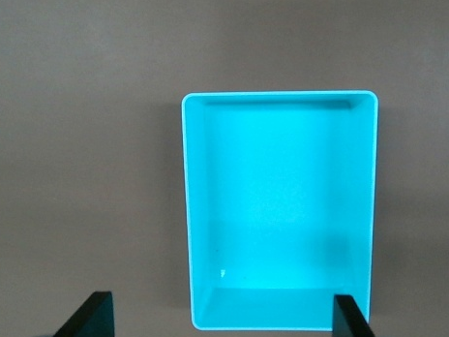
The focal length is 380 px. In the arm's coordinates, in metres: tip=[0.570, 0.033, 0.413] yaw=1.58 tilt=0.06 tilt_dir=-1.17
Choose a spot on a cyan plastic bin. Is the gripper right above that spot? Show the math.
Cyan plastic bin: at (280, 164)
Spot straight below the gripper: (256, 167)
Error right in the image ~ 0.036 m
Error up in the image ~ 0.005 m
Image right, in the arm's axes = (cos(yaw), sin(yaw)) = (cos(1.58), sin(1.58)) = (-0.009, 1.000)
Image up, in the arm's axes = (-sin(yaw), cos(yaw)) = (-1.000, -0.009)
Move = error right * image right + error up * image up = 0.036 * (-0.009, 1.000) + 0.005 * (-1.000, -0.009) = (-0.005, 0.036) m
Target = tip + move = (0.570, 0.033) + (-0.005, 0.036) = (0.565, 0.069) m
Length of the move = sqrt((-0.005)**2 + 0.036**2) = 0.036 m
Lined up (within 0.02 m)? 0.036 >= 0.02, so no
